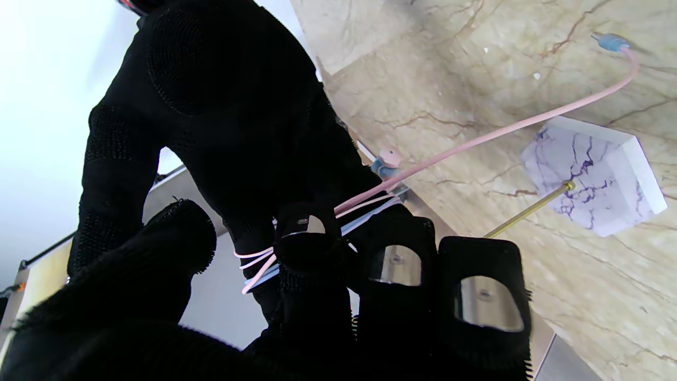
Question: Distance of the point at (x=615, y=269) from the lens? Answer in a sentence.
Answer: The estimated depth of the point at (x=615, y=269) from the camera is 242mm.

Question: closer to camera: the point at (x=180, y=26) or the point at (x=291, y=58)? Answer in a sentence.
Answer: Between the point at (x=180, y=26) and the point at (x=291, y=58), the one more in the foreground is the point at (x=180, y=26).

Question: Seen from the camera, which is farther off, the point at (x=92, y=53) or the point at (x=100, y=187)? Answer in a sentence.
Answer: In terms of distance to the camera, between the point at (x=92, y=53) and the point at (x=100, y=187) the larger belongs to the point at (x=92, y=53).

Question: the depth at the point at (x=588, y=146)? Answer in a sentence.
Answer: Looking through the camera, the point at (x=588, y=146) is about 190mm away.

